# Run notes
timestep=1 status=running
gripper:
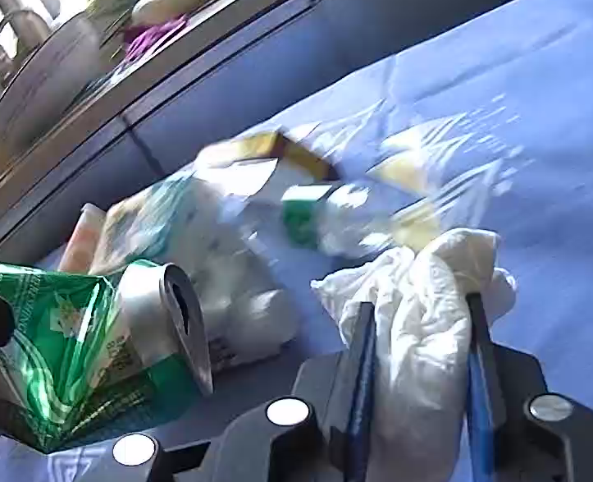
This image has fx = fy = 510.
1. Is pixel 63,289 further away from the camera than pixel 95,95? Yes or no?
no
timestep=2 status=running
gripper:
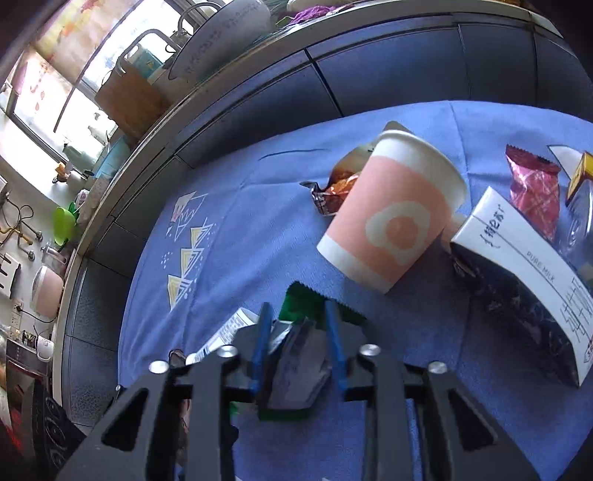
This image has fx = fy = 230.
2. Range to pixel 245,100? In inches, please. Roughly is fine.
15
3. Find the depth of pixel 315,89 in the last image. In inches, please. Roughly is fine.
15
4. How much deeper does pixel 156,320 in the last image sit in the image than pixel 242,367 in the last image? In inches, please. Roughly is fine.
7
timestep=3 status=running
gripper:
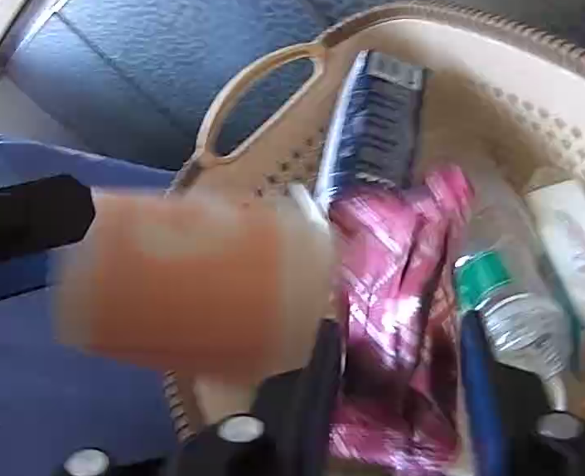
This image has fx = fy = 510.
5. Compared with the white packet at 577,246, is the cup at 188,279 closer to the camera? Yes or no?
yes
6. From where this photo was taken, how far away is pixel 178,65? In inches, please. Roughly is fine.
23
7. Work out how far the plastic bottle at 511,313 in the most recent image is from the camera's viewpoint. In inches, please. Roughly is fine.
8
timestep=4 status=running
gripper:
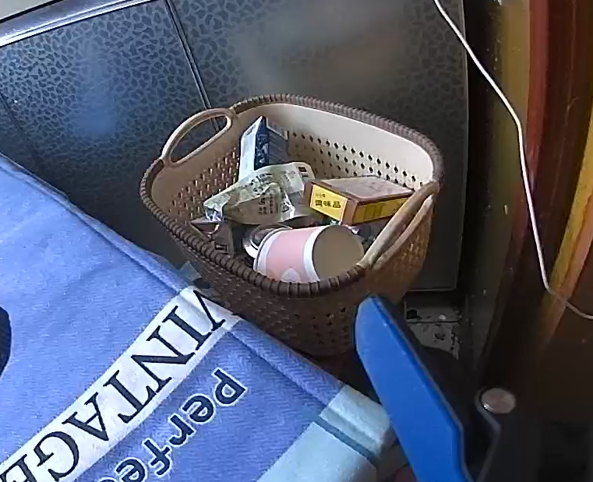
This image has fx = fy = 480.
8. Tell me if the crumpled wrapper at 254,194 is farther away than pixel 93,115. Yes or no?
no
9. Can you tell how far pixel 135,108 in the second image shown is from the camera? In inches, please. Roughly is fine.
25
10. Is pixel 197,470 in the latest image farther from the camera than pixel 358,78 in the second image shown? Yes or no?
no
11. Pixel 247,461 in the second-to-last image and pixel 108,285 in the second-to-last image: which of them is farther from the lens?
pixel 108,285 in the second-to-last image
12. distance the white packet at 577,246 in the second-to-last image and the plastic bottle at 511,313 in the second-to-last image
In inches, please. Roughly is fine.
2
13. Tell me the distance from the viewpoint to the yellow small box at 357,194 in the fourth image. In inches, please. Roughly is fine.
16
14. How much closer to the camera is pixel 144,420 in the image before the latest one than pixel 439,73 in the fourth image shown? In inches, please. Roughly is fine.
12
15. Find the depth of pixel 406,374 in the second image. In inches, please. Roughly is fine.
3
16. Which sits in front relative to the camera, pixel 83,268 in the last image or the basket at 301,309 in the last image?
pixel 83,268 in the last image
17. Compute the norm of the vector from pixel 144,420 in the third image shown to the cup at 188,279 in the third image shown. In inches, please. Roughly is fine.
6
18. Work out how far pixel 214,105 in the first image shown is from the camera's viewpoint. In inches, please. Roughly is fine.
33
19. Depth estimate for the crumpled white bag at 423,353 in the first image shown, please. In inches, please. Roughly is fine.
4
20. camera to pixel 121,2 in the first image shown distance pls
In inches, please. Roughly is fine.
45
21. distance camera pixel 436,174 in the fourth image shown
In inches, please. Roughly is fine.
16
